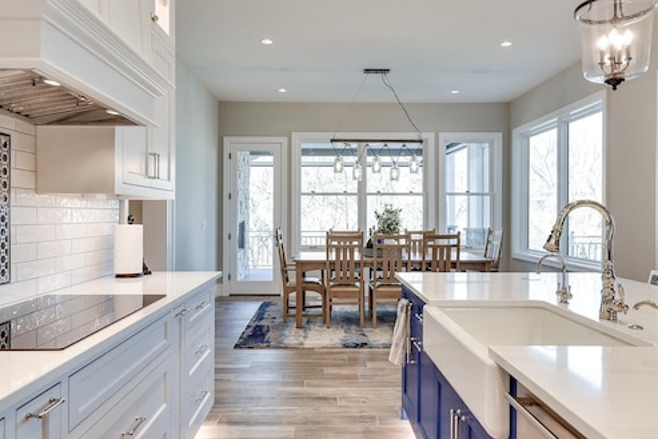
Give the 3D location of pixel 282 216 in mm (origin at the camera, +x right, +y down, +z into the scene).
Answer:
(-683, -40, 6632)

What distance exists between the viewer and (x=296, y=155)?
659 centimetres

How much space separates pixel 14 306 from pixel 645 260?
4.37m

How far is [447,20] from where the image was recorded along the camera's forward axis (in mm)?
3721

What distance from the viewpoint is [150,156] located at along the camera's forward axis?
2395mm

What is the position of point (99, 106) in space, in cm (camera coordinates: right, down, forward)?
(-87, -43, 170)

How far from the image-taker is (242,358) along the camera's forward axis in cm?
385

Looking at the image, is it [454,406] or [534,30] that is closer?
[454,406]

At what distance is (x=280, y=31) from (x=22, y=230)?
2.78 meters

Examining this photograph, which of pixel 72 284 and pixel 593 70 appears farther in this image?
pixel 72 284

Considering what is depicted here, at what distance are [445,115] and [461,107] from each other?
0.87ft

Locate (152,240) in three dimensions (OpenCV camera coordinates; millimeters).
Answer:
(-1583, 191, 4065)

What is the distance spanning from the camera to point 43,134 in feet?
6.64

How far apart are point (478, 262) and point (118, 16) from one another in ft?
14.0

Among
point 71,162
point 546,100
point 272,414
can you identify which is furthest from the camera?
point 546,100

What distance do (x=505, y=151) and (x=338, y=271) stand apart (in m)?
3.44

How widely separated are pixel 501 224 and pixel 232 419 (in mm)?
5089

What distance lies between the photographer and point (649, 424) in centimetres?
72

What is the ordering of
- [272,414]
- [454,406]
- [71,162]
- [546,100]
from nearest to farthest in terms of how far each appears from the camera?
[454,406] → [71,162] → [272,414] → [546,100]

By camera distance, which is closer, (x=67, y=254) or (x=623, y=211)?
(x=67, y=254)

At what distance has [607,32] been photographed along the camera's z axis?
1777 millimetres

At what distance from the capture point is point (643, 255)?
3.81 m

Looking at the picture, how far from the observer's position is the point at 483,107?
666cm
